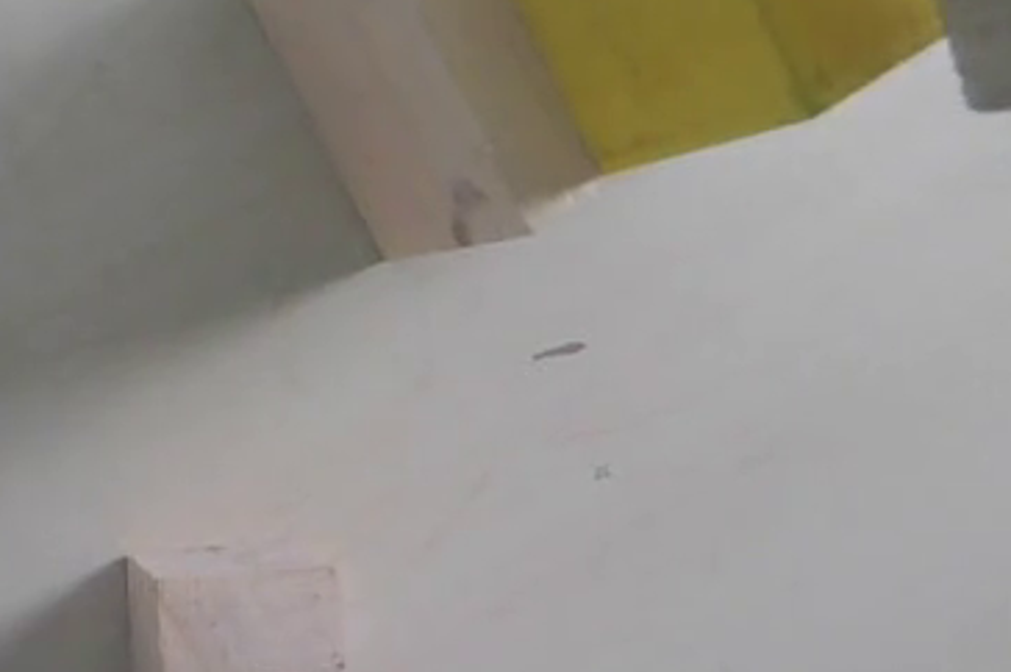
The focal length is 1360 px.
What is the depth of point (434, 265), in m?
0.322
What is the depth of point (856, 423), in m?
0.357
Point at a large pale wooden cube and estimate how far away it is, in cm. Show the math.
Position in the image: (223, 617)
Opposite edges: (135, 665), (343, 654)
Size in the image = √((343 - 135)² + (665 - 654)²) = 208 px
Physical size ≈ 4.4 cm
Depth = focal length · physical size / size in the image = 1360 · 4.4 / 208 = 28.8 cm
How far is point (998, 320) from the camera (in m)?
0.368
